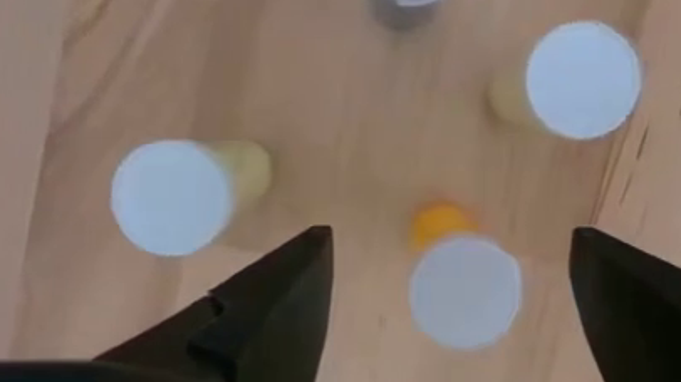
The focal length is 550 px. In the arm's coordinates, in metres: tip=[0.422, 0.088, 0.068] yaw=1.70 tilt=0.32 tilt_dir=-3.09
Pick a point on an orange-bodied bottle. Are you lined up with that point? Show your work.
Orange-bodied bottle: at (463, 289)
Going straight down, the gripper lands at: (451, 232)
Gap right in the picture ≈ 0.003 m
Gap up in the picture ≈ -0.013 m
Picture right, in the arm's axes = (cos(yaw), sin(yaw)) = (cos(1.70), sin(1.70)) = (-0.129, 0.992)
Picture up, in the arm's axes = (-sin(yaw), cos(yaw)) = (-0.992, -0.129)
Move = gap right × picture right + gap up × picture up = 0.003 × (-0.129, 0.992) + (-0.013) × (-0.992, -0.129) = (0.013, 0.005) m
Goal = tip + move = (0.422, 0.088) + (0.013, 0.005) = (0.435, 0.093) m
Distance to move = √(0.013² + 0.005²) = 0.014 m
Lined up (within 0.02 m)? 0.014 < 0.02, so yes
